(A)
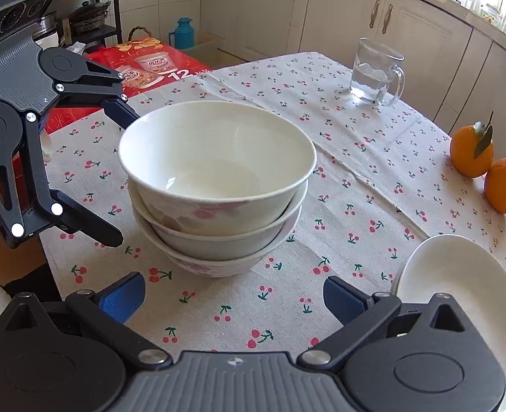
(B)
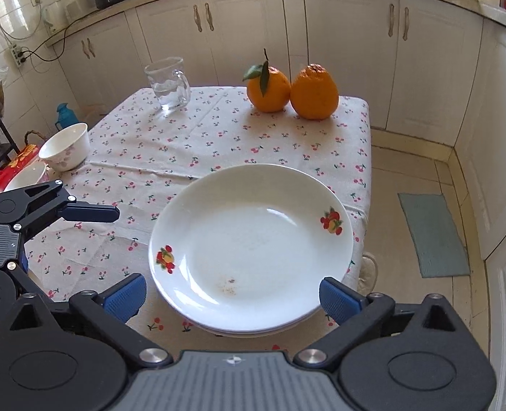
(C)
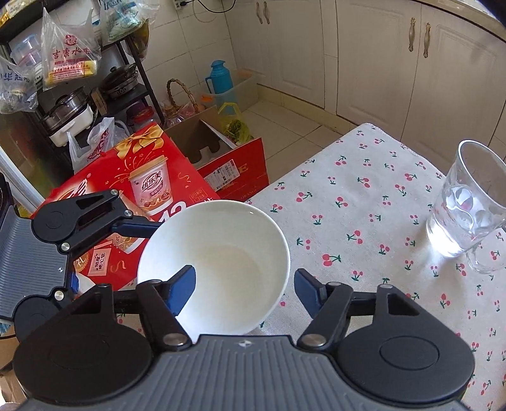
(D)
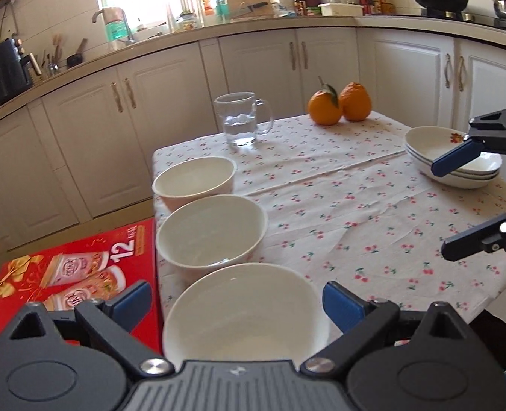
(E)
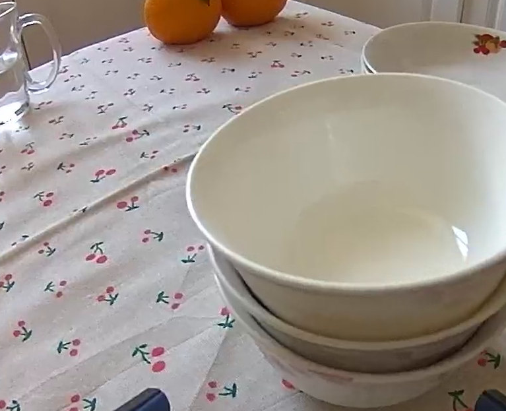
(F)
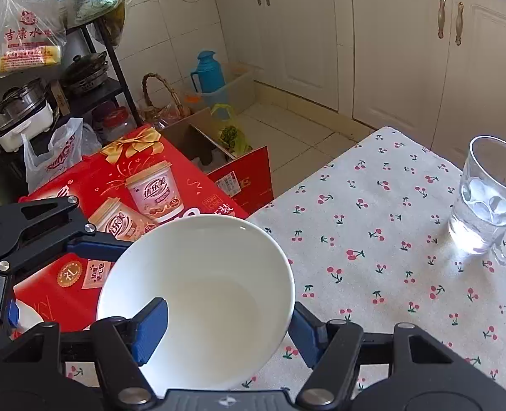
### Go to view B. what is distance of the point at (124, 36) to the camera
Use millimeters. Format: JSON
{"estimate_mm": 1163}

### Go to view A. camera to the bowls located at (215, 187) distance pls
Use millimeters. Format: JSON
{"estimate_mm": 174}

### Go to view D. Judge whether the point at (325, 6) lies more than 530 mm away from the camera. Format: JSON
{"estimate": true}

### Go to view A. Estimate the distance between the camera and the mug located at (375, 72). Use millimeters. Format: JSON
{"estimate_mm": 375}

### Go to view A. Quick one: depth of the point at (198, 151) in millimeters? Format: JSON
{"estimate_mm": 183}

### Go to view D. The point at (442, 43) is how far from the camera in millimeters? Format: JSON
{"estimate_mm": 782}

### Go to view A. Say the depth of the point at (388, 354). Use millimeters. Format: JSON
{"estimate_mm": 55}

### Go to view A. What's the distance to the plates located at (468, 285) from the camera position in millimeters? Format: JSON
{"estimate_mm": 200}

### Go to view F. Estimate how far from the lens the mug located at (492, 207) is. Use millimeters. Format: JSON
{"estimate_mm": 216}

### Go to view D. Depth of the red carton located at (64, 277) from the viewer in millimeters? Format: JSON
{"estimate_mm": 340}

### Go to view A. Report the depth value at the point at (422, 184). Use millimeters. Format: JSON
{"estimate_mm": 310}

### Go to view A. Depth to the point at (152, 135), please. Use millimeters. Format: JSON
{"estimate_mm": 160}

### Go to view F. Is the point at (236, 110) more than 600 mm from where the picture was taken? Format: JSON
{"estimate": true}

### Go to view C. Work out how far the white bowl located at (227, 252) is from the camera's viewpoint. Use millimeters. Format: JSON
{"estimate_mm": 175}

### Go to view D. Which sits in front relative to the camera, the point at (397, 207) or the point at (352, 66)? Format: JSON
{"estimate": "point at (397, 207)"}

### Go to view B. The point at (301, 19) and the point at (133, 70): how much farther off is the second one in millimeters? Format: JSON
{"estimate_mm": 424}

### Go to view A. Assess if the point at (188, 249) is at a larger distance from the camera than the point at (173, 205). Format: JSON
{"estimate": true}

